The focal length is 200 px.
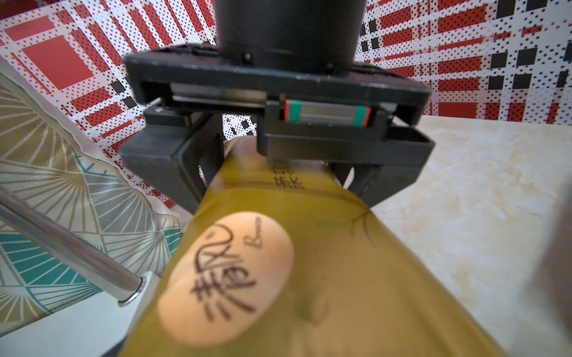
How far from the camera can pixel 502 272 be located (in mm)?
166

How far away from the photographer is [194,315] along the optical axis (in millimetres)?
35

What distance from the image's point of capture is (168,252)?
0.30 m

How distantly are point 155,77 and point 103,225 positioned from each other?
0.27 meters

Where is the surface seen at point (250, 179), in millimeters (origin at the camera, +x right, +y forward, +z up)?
(-14, 75, -1)

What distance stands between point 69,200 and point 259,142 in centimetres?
27.1

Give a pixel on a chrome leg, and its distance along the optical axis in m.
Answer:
(77, 257), 0.180 m

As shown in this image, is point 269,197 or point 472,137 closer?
point 269,197

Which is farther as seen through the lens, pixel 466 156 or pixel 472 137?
pixel 472 137

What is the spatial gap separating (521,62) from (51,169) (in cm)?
62.5

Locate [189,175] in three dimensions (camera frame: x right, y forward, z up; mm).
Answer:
(-38, 77, 0)

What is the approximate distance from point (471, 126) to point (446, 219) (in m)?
0.20

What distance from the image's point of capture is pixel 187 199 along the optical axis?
0.282ft

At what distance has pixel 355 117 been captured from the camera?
6.9 centimetres

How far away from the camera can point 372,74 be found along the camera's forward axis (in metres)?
0.08

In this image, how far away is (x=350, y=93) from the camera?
2.55 inches

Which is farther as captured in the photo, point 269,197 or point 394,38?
point 394,38

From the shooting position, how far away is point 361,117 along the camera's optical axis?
0.227 ft
